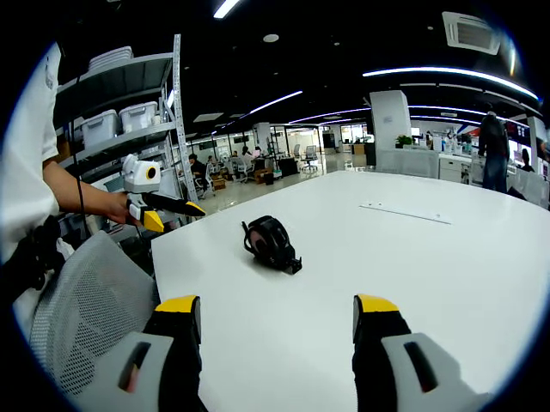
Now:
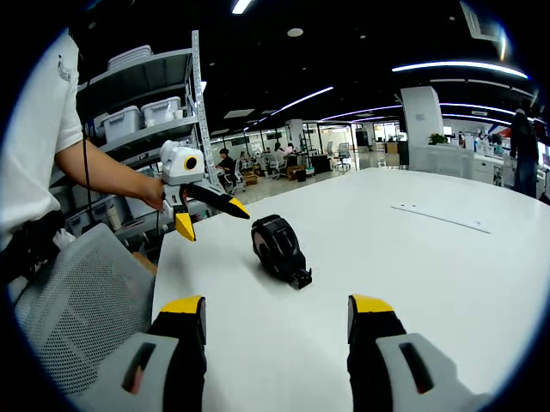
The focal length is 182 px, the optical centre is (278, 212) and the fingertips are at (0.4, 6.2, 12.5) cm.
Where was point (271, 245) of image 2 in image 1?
[268, 240]
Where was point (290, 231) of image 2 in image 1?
[282, 228]
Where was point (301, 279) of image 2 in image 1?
[294, 266]
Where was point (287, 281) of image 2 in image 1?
[281, 269]
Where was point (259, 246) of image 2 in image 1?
[255, 242]
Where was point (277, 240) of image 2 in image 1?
[273, 236]
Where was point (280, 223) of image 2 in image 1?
[274, 222]
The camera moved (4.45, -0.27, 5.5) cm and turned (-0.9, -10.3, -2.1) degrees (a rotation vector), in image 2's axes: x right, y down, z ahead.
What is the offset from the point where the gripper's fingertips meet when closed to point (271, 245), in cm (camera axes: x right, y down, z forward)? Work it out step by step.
Match in image 1: (268, 240)
Lens distortion: small
Without the rotation = (268, 240) rotated by (0.9, 10.3, 2.1) degrees = (300, 237)
Shift in x = 300 − 271 = 29 px
Pixels from centre = 300 − 278 = 22 px
Depth = (focal length × move right − pixels from centre × move ahead) / shift = (182 × 4.45 − 22 × 5.5) / 29 = (809.9 − 121) / 29 = 688.9 / 29 = 23.8 cm
Right of the camera = (x − centre x) × depth / focal length = (271 − 278) × 23.8 / 182 = -0.9 cm
Down from the camera = (y − centre y) × depth / focal length = (245 − 212) × 23.8 / 182 = 4.3 cm
Offset = (right, down, depth) − fingertips = (-0.9, 4.3, 23.8) − (0.4, 6.2, 12.5) = (-1.3, -1.9, 11.3) cm
Would the fingertips close on that exact spot? no
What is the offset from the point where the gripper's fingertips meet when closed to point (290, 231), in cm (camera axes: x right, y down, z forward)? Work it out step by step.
Match in image 1: (282, 228)
Lens distortion: small
Without the rotation = (282, 228) rotated by (0.9, 10.3, 2.1) degrees = (315, 226)
Shift in x = 315 − 290 = 25 px
Pixels from centre = 315 − 278 = 37 px
Depth = (focal length × move right − pixels from centre × move ahead) / shift = (182 × 4.45 − 37 × 5.5) / 25 = (809.9 − 203.5) / 25 = 606.4 / 25 = 24.3 cm
Right of the camera = (x − centre x) × depth / focal length = (290 − 278) × 24.3 / 182 = 1.6 cm
Down from the camera = (y − centre y) × depth / focal length = (231 − 212) × 24.3 / 182 = 2.5 cm
Offset = (right, down, depth) − fingertips = (1.6, 2.5, 24.3) − (0.4, 6.2, 12.5) = (1.2, -3.7, 11.8) cm
Would the fingertips close on that exact spot? no
